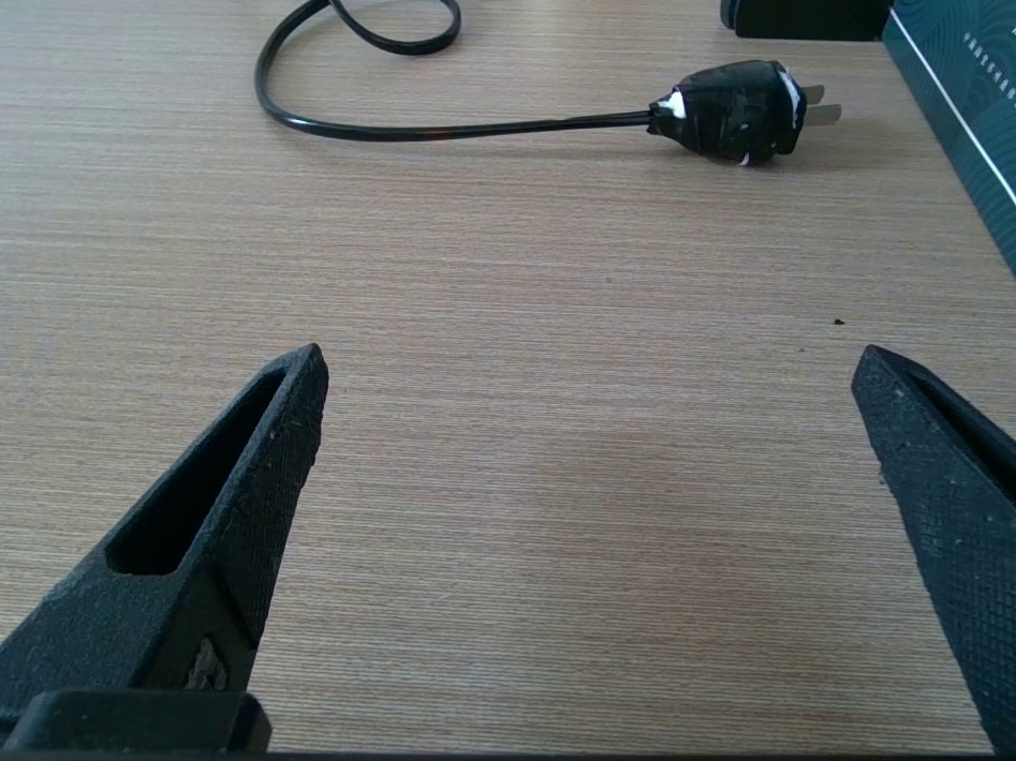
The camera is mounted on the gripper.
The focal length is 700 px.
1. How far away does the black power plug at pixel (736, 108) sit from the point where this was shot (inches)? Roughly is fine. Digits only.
8
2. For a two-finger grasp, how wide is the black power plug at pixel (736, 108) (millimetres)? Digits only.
32
